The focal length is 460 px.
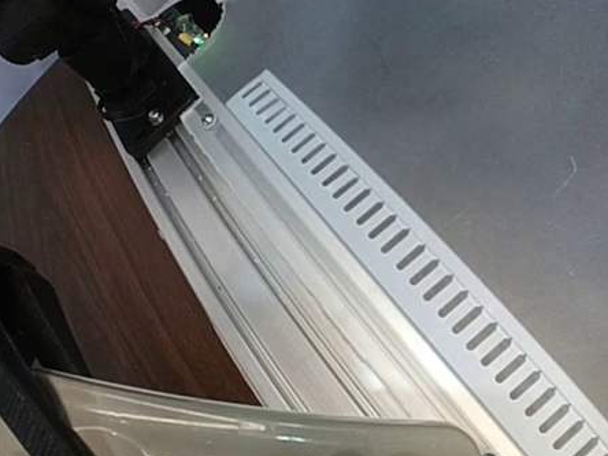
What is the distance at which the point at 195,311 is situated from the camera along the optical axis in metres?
0.272

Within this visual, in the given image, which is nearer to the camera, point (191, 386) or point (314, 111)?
point (191, 386)

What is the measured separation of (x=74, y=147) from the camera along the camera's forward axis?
381 mm

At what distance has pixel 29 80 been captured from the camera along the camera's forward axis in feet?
1.558

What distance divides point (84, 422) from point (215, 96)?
0.273 meters

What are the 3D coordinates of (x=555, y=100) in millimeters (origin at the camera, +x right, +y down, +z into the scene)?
(144, -75, 232)

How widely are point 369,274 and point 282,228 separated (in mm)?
60

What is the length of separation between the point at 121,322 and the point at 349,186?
0.578ft

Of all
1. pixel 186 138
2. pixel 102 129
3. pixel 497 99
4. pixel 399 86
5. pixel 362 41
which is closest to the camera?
pixel 497 99

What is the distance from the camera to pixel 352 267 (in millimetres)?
244

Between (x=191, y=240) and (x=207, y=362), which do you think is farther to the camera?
(x=191, y=240)

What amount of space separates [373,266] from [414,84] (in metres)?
0.117

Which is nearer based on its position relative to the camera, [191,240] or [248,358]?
[248,358]

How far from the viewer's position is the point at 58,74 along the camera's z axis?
447mm

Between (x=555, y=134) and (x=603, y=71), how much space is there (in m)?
0.059

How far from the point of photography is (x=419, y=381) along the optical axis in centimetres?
21.1

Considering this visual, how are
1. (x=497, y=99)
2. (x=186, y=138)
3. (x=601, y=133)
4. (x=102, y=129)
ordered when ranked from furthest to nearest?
1. (x=102, y=129)
2. (x=186, y=138)
3. (x=497, y=99)
4. (x=601, y=133)

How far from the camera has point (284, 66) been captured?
314 mm

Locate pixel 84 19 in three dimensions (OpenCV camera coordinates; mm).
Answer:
(-158, -148, 282)

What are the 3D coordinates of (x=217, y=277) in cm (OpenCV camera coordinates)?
(-5.3, 3.0, 27.4)

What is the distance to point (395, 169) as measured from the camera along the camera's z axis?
255 millimetres

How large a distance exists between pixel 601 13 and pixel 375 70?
0.161 meters

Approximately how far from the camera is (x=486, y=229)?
0.734 feet
